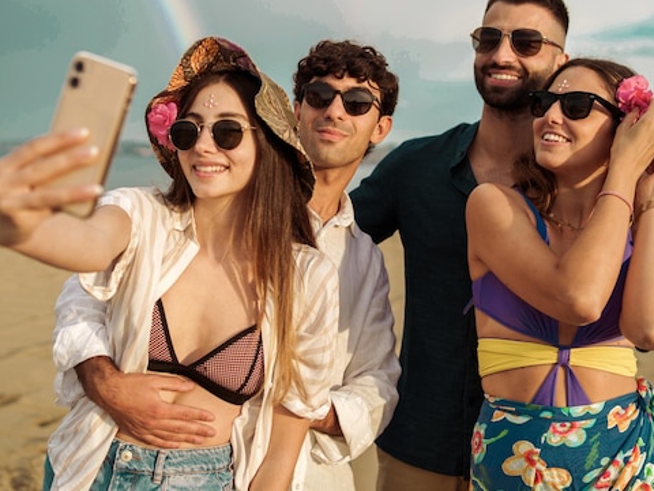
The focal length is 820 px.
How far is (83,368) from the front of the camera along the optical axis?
104 inches

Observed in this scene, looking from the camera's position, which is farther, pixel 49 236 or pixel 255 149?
pixel 255 149

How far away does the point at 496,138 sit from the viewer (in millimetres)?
3758

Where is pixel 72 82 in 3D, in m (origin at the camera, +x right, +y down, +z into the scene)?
(-0.50, -0.32, 1.61)

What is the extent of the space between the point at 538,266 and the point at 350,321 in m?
0.98

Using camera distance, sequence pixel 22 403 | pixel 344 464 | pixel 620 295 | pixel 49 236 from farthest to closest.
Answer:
pixel 22 403
pixel 344 464
pixel 620 295
pixel 49 236

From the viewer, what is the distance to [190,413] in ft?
8.43

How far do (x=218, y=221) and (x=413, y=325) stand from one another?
1238 mm

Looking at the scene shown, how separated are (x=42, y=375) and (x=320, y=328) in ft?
23.3

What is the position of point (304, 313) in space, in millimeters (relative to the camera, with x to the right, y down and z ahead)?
(-75, 225, 2733)

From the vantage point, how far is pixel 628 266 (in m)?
2.63

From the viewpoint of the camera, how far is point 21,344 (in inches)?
412

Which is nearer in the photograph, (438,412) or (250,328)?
(250,328)

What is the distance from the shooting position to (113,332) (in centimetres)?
261

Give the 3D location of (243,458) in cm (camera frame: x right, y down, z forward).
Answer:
(-27, 69, 267)

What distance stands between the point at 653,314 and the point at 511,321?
438 millimetres

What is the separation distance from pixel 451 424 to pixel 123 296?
1702mm

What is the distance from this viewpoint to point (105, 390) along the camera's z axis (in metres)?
2.55

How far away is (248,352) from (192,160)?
2.19 ft

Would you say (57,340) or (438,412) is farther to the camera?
(438,412)

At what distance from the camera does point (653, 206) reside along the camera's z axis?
2668mm

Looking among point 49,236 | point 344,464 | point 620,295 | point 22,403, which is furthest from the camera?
point 22,403

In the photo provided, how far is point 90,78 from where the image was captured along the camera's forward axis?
161 cm
